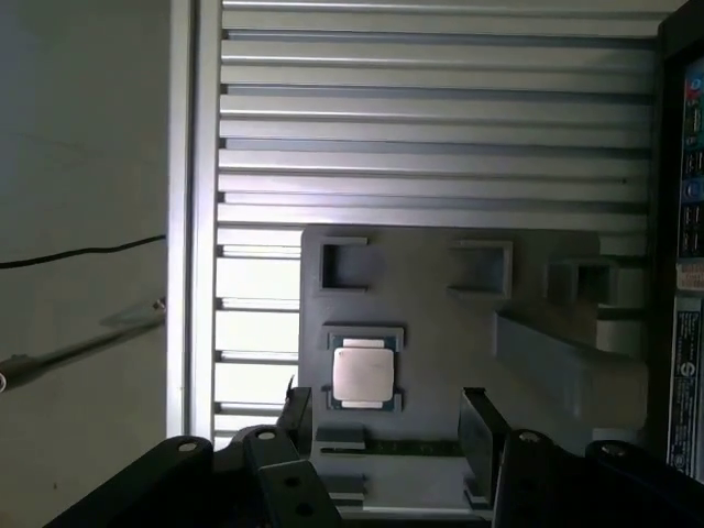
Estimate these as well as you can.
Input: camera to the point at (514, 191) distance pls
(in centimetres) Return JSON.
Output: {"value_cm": 31.9}
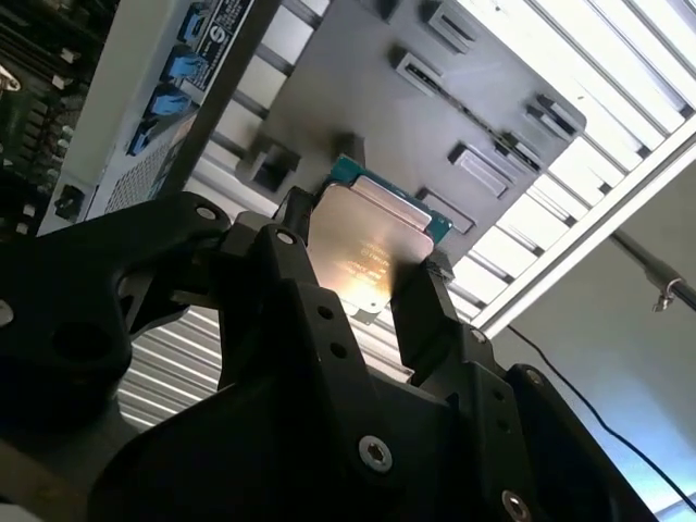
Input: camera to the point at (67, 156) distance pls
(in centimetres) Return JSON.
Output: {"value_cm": 18.9}
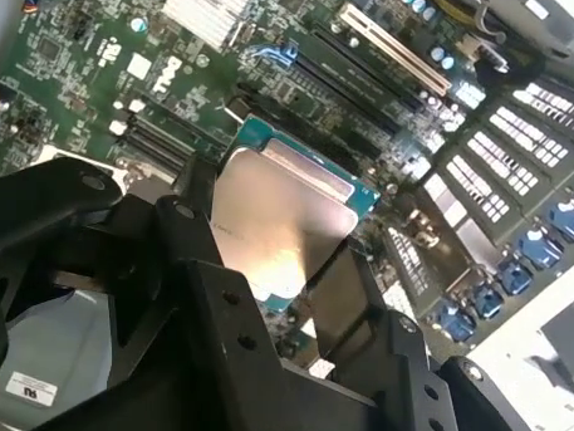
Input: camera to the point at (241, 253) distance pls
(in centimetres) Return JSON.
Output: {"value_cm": 14.8}
